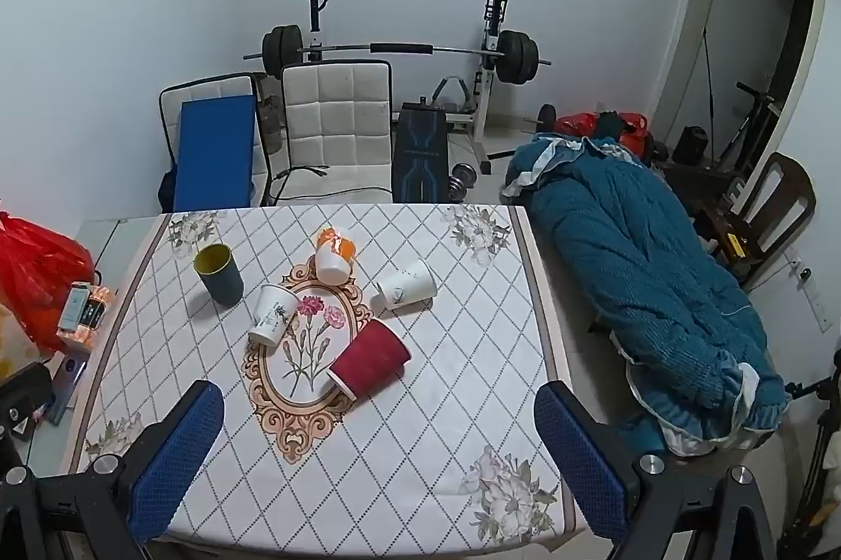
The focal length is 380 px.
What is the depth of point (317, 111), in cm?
128.6
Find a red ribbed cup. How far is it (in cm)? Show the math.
Pixel: (367, 360)
Endpoints: (347, 388), (396, 335)
Apparent size = sqrt((396 - 347)^2 + (388 - 335)^2) = 72 px
Actual size ≈ 10.5 cm
Distance = focal length * actual size / apparent size = 380 * 10.5 / 72 = 55.4 cm
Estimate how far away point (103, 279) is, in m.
0.708
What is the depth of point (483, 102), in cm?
206.6
